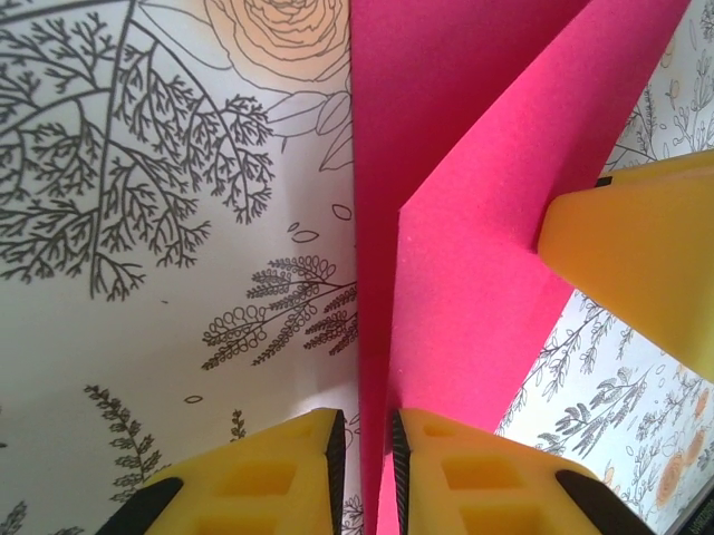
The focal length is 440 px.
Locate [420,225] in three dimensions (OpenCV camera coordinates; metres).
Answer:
(0.015, -0.011, 0.108)

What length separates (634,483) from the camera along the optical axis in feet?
0.81

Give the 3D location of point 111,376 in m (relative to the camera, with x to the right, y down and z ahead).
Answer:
(-0.044, 0.019, 0.076)

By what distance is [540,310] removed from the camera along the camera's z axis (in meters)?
0.14

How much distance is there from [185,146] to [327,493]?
0.202 ft

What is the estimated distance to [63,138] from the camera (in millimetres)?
65

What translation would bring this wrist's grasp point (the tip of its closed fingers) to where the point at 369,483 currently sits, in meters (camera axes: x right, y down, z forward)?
(0.001, 0.024, 0.024)

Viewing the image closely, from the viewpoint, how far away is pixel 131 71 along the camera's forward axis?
68mm

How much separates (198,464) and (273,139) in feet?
0.19

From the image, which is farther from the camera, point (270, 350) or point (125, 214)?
point (270, 350)

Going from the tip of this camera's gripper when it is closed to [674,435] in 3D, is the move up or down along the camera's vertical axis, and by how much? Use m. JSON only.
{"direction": "down", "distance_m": 0.072}

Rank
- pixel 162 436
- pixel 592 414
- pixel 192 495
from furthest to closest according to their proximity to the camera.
1. pixel 592 414
2. pixel 162 436
3. pixel 192 495

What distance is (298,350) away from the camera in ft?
0.32

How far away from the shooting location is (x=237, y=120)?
79 mm

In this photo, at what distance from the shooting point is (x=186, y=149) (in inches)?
2.97

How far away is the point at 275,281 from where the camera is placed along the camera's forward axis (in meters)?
0.09

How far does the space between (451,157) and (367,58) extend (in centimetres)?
3.2

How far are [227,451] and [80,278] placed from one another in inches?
1.46

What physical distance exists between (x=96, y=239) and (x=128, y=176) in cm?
1.1

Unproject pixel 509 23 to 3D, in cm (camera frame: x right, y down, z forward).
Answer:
(3.8, -6.3, 11.1)

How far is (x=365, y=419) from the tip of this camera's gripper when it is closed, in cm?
2.0

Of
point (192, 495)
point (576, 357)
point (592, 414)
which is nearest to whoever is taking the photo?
point (192, 495)

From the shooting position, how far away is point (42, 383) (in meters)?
0.07

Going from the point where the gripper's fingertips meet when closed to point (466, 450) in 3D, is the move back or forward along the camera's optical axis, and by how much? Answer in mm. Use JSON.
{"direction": "back", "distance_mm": 24}

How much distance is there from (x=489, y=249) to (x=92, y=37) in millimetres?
100
